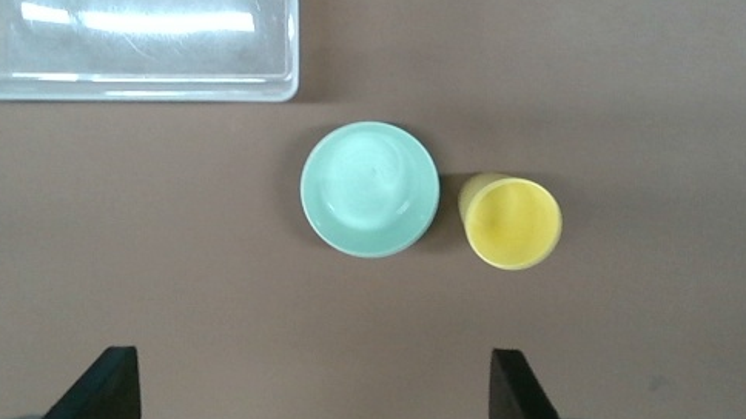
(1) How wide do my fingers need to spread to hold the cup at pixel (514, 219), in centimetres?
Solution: 8.0
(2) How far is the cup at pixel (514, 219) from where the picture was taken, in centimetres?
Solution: 52.1
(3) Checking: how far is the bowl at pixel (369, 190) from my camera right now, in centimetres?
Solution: 55.2
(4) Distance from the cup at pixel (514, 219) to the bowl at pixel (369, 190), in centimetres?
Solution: 13.2
